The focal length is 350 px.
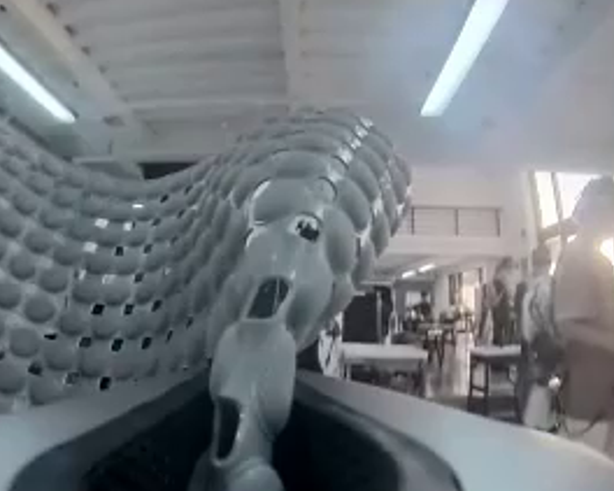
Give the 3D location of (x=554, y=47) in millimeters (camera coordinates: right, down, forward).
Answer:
(1778, -1298, 2003)

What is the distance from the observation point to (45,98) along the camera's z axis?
2081 mm

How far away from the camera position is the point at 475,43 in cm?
171.5

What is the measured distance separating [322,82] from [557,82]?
5.710 feet

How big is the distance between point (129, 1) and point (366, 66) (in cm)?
171.0

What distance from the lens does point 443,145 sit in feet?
11.31

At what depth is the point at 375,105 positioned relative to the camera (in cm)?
291.4

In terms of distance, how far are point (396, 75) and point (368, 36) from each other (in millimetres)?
494

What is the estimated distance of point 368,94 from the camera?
2730mm

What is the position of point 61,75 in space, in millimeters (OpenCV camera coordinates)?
(-2032, -1388, 2275)

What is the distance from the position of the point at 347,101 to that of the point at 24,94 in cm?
301.8

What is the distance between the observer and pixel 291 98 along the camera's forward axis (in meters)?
2.55

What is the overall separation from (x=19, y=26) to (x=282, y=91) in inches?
82.99

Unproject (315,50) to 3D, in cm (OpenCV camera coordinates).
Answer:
(8.5, -134.8, 221.6)

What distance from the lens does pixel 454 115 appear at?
2997 millimetres

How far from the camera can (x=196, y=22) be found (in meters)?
1.91

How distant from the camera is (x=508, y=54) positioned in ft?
7.10
